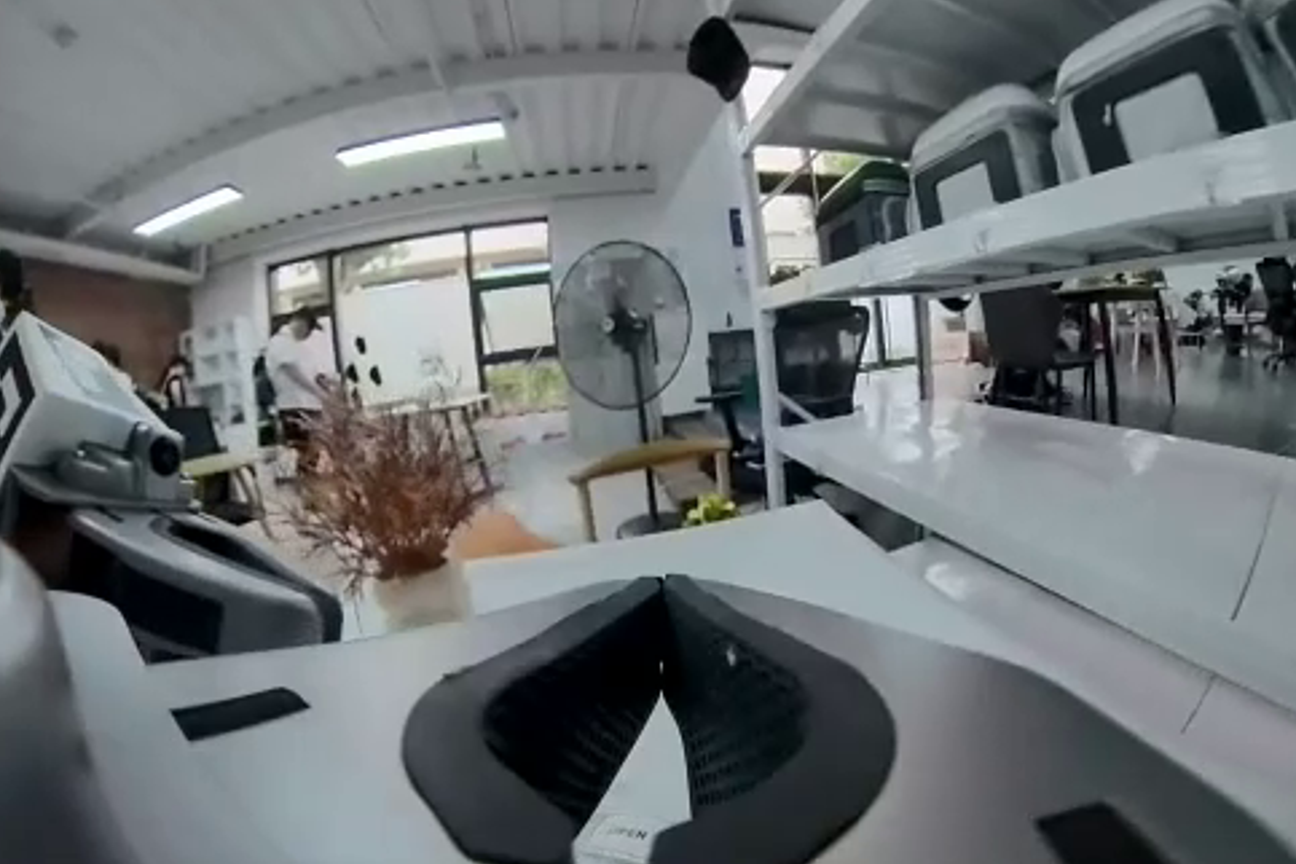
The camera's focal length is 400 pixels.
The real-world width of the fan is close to 683 mm.
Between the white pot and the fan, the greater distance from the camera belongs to the fan.
